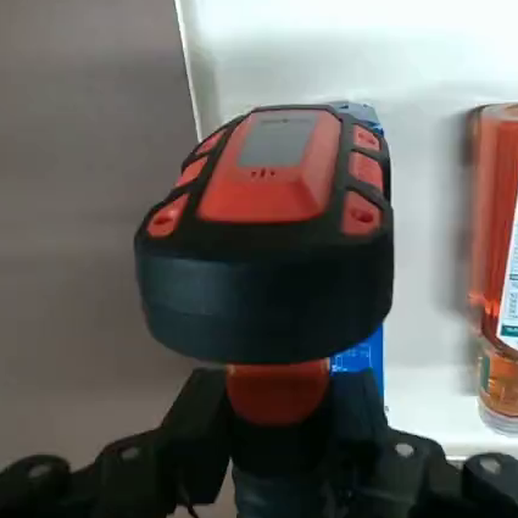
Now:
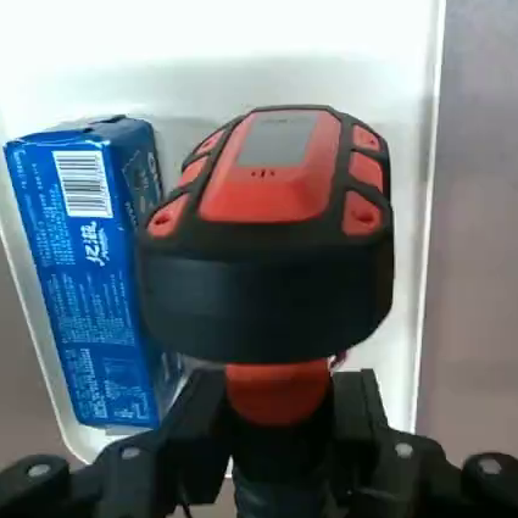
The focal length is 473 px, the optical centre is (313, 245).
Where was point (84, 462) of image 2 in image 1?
hidden
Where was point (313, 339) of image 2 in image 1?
on the gripper
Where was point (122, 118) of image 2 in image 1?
[351, 105]
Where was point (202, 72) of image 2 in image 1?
[434, 56]
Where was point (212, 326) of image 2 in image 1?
on the gripper
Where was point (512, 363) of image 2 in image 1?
out of view
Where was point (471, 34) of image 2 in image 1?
out of view
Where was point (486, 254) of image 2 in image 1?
out of view
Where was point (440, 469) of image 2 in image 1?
on the gripper
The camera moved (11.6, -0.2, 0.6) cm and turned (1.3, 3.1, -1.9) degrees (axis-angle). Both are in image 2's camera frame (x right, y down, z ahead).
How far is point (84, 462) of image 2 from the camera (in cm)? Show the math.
Match in image 1: hidden, so can't triangulate
Depth by eye ≈ 36.7 cm
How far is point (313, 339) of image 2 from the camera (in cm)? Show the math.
Match in image 1: it moves with the camera, so can't triangulate
Depth by eye ≈ 8.9 cm
